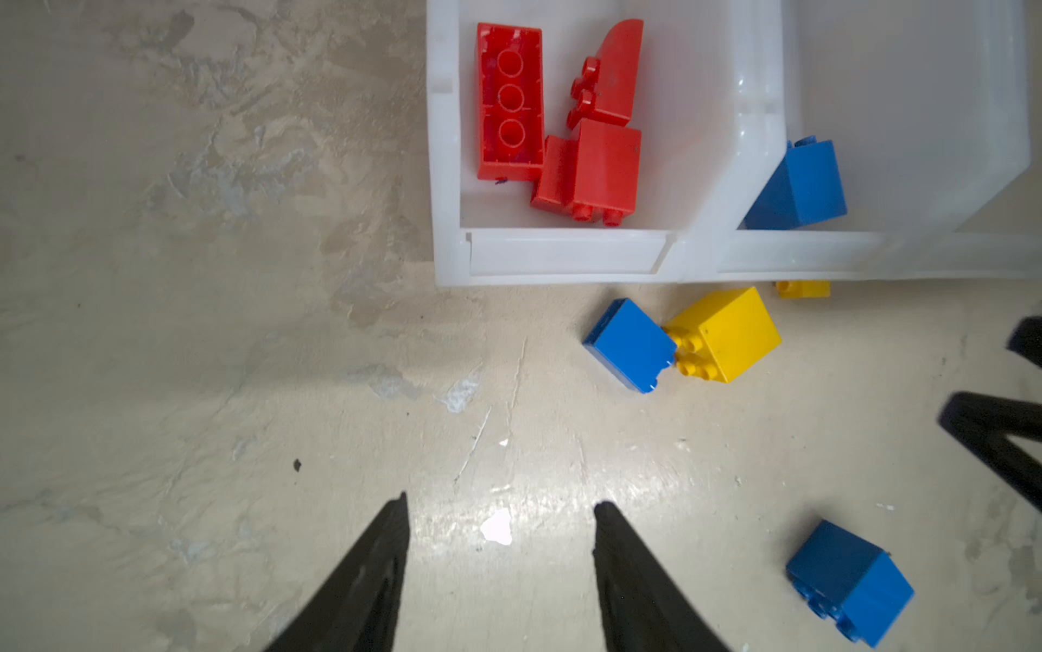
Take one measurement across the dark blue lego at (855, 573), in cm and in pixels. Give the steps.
True span ≈ 4.7 cm
Opposite edges: (822, 617), (877, 546)
Span in the image = √((877 - 822)² + (617 - 546)²) = 90 px
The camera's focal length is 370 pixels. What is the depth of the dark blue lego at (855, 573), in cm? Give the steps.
Depth = focal length × true span / span in the image = 370 × 4.7 / 90 = 19.3 cm
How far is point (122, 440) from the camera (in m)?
0.169
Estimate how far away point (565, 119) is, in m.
0.206
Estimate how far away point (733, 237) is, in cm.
17.0
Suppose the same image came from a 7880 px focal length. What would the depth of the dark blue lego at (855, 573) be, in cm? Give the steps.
Depth = focal length × true span / span in the image = 7880 × 4.7 / 90 = 411.5 cm
